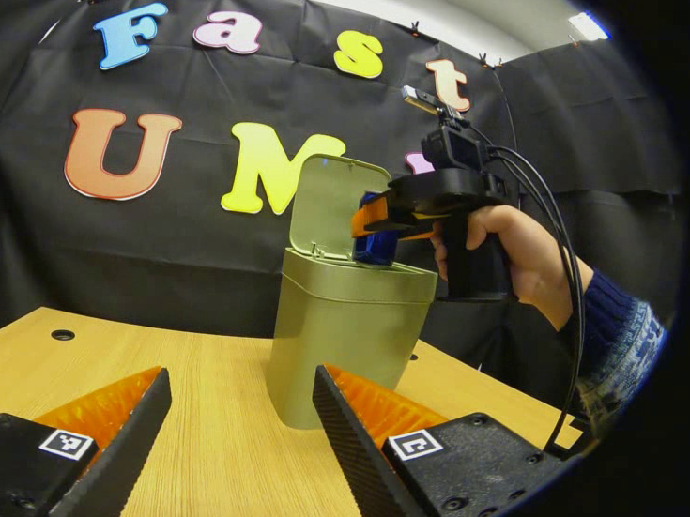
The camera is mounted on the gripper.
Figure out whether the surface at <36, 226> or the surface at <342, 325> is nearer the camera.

the surface at <342, 325>

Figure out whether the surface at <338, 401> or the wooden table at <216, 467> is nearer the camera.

the surface at <338, 401>

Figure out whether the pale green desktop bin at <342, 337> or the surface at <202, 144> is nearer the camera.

the pale green desktop bin at <342, 337>

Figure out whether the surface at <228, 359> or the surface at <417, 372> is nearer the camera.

the surface at <228, 359>

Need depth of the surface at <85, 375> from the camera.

approximately 282 mm

